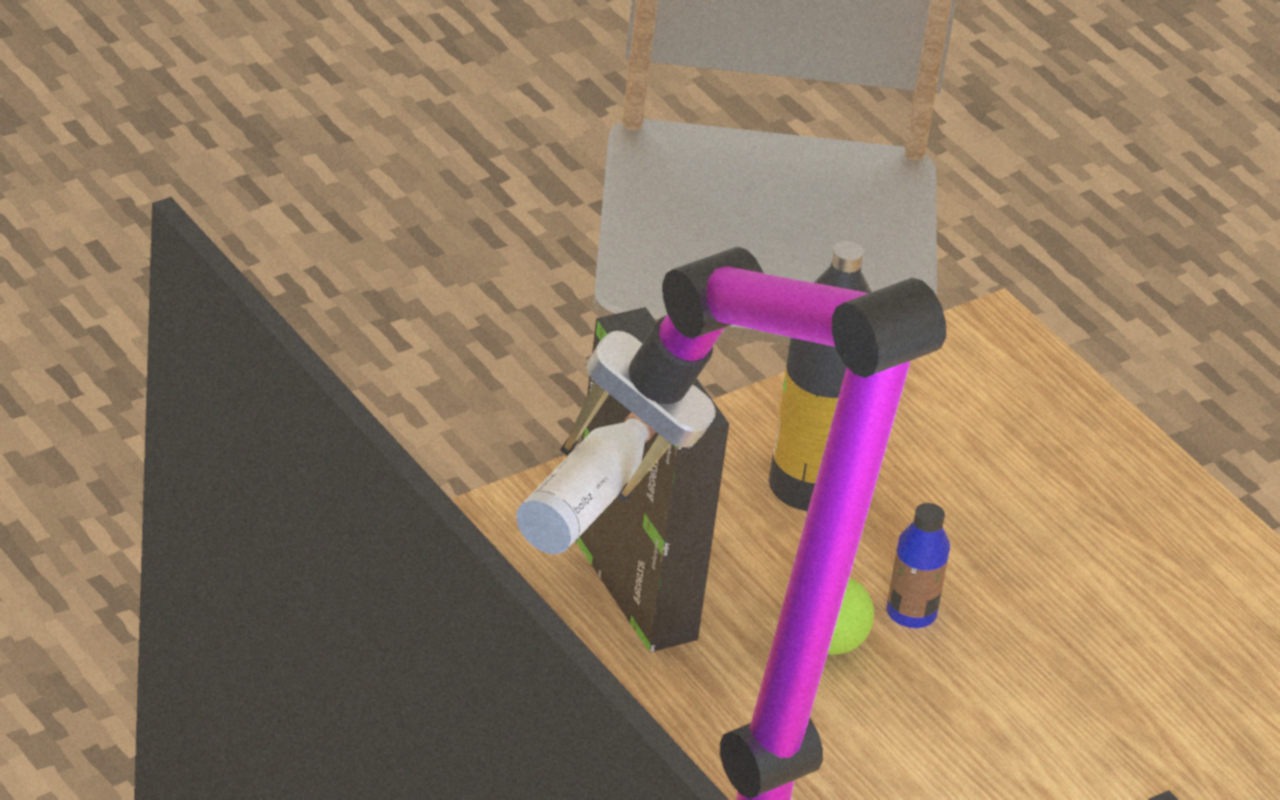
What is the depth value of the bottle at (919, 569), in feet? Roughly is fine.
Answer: About 14 ft
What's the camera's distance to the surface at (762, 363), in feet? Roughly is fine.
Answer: About 20 ft
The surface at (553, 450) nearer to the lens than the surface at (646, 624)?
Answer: No
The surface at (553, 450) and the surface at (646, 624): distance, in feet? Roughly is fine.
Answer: About 6 ft
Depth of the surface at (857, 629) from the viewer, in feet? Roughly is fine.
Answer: About 14 ft
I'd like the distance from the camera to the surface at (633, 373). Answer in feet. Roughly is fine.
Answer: About 13 ft
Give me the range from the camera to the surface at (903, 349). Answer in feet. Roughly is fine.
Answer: About 12 ft
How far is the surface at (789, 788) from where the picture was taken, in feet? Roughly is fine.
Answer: About 13 ft
